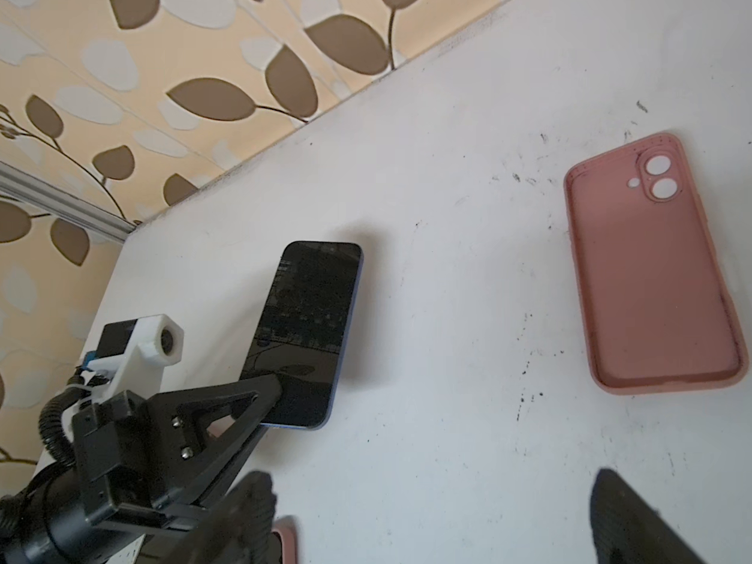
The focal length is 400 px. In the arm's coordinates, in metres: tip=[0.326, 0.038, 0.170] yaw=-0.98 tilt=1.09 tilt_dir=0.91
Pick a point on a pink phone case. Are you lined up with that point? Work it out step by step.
Pink phone case: pixel (660, 320)
Where the gripper would land if it went straight down: (580, 508)
Offset right in the image: about 0.061 m
Offset up in the image: about 0.084 m
Image right, in the arm's axes = (cos(yaw), sin(yaw)) = (cos(-0.98), sin(-0.98)) = (0.557, -0.830)
Image up, in the arm's axes = (-sin(yaw), cos(yaw)) = (0.830, 0.557)
Move = offset right * image right + offset up * image up = 0.061 * (0.557, -0.830) + 0.084 * (0.830, 0.557) = (0.104, -0.004) m
Target = tip + move = (0.326, 0.038) + (0.104, -0.004) = (0.430, 0.034) m
Distance to move = sqrt(0.104^2 + (-0.004)^2) = 0.104 m
Lined up (within 0.02 m)? 0.104 >= 0.02, so no
